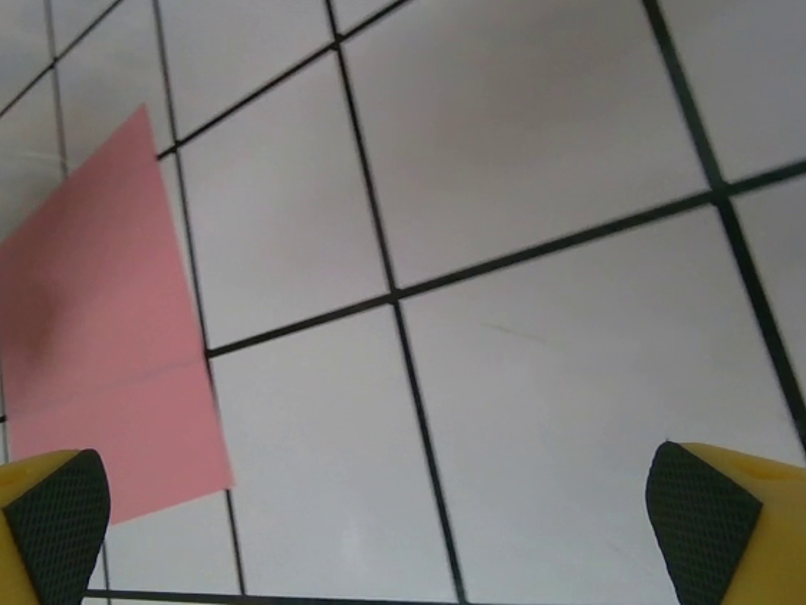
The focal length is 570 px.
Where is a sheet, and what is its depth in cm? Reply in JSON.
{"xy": [99, 348], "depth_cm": 29.7}
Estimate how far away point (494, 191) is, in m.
0.176
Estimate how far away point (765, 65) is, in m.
0.138
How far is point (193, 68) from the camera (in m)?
0.264
